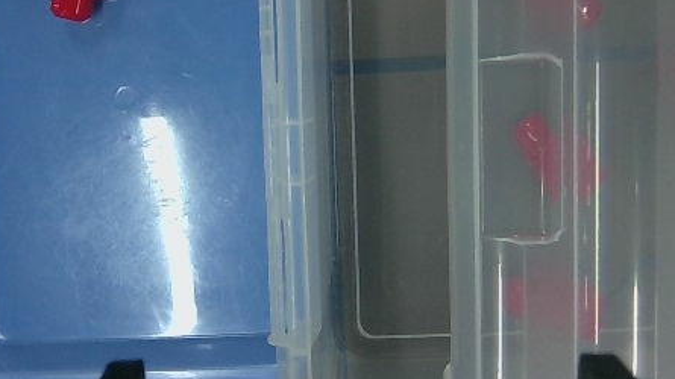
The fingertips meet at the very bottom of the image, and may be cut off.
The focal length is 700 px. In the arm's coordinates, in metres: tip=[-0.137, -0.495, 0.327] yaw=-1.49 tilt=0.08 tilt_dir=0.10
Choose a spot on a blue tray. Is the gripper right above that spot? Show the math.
Blue tray: pixel (91, 150)
Where the gripper would land: (327, 190)
Error right in the image: about -0.163 m
Error up in the image: about 0.027 m
Image right, in the arm's axes = (cos(yaw), sin(yaw)) = (cos(-1.49), sin(-1.49)) = (0.081, -0.997)
Image up, in the arm's axes = (-sin(yaw), cos(yaw)) = (0.997, 0.081)
Move = error right * image right + error up * image up = -0.163 * (0.081, -0.997) + 0.027 * (0.997, 0.081) = (0.014, 0.165) m
Target = tip + move = (-0.137, -0.495) + (0.014, 0.165) = (-0.123, -0.330) m
Length of the move = sqrt(0.014^2 + 0.165^2) = 0.166 m
Lined up (within 0.02 m)? 0.166 >= 0.02, so no
